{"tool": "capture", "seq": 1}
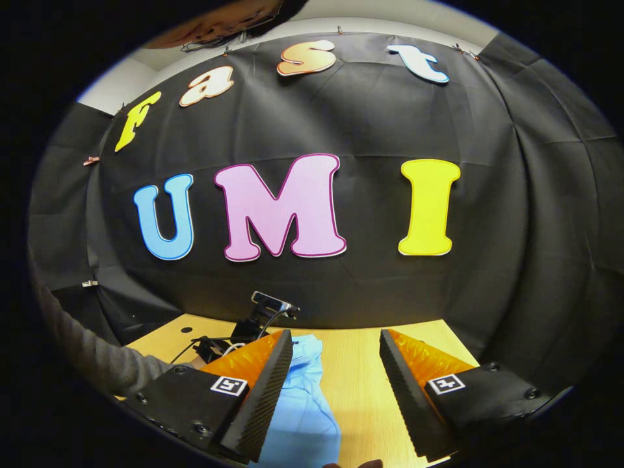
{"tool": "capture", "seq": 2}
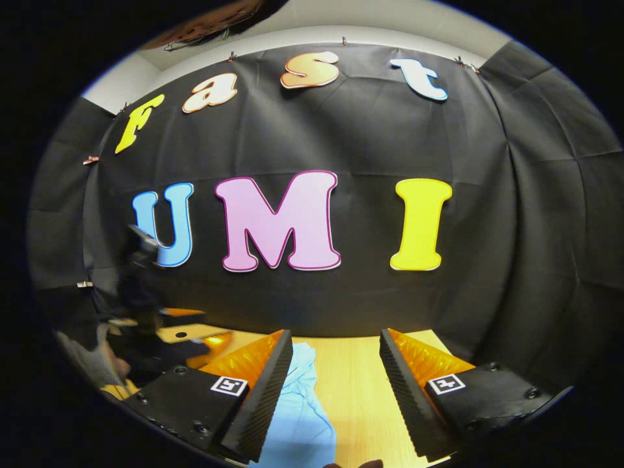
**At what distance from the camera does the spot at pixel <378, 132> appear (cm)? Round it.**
about 48 cm

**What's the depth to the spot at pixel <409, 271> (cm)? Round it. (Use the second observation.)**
about 55 cm

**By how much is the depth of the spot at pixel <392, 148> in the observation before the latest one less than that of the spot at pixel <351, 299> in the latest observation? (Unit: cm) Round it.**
13 cm

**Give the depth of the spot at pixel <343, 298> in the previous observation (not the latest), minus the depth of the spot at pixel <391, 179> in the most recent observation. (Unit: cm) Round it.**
9 cm

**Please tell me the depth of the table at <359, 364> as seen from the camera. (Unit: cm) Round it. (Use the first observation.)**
about 44 cm

